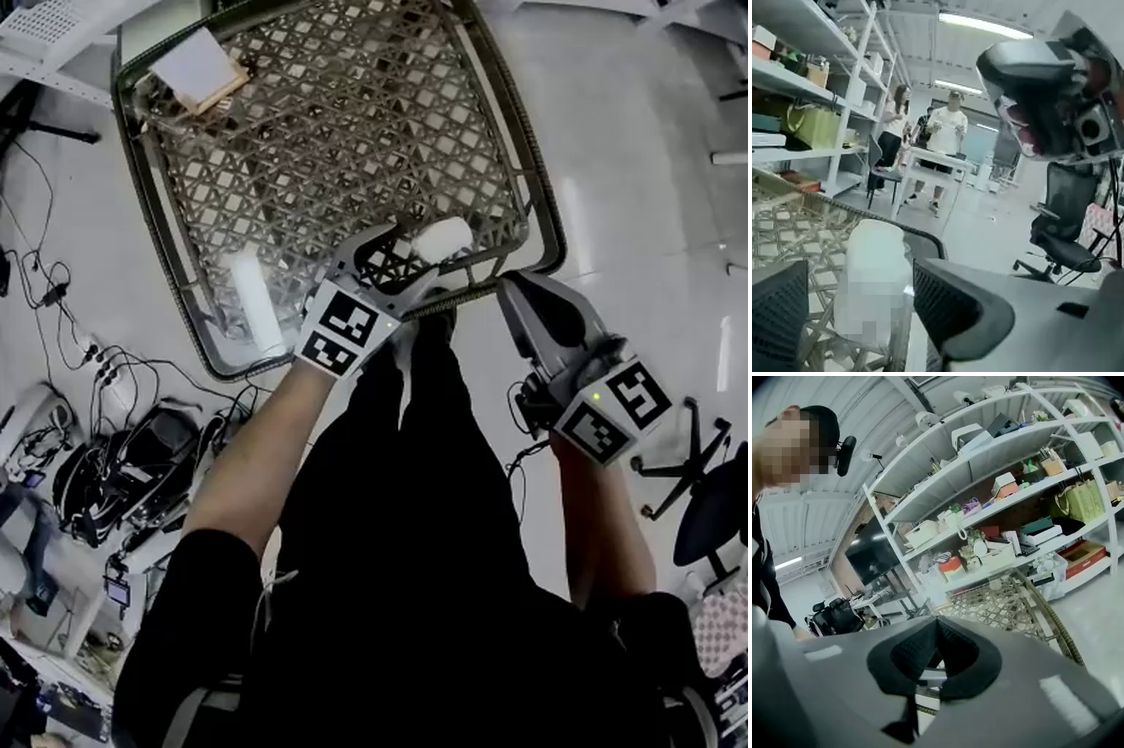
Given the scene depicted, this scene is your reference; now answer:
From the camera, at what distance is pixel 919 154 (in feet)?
4.886

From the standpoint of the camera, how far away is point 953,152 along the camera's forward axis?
230.9 centimetres

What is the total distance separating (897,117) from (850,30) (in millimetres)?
1247

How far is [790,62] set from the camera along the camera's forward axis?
56.1cm

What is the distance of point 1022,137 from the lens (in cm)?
17.0

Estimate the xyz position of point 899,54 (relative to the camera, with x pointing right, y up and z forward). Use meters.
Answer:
(-0.556, 2.503, 2.903)

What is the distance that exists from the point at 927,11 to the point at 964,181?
2326 mm

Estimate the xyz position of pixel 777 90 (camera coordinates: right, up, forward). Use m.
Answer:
(-1.107, 0.717, 0.831)

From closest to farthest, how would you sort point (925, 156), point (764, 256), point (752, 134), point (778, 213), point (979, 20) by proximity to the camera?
point (764, 256)
point (778, 213)
point (752, 134)
point (925, 156)
point (979, 20)

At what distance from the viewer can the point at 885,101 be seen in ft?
7.070

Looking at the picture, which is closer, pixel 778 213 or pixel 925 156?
pixel 778 213

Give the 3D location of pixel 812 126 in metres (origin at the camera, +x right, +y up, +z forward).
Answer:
(-0.757, 0.383, 0.888)

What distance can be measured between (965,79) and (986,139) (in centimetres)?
225.5

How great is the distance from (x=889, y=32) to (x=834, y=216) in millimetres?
3044

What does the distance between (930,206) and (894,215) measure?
3.243ft

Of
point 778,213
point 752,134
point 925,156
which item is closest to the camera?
point 778,213

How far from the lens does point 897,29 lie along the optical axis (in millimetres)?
2518

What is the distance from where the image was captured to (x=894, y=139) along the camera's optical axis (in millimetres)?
2212

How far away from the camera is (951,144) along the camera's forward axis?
7.449 feet

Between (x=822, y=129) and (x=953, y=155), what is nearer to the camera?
(x=822, y=129)

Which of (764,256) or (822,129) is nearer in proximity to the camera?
(764,256)

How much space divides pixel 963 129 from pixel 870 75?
125.3 centimetres

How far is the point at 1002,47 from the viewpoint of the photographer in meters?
0.113
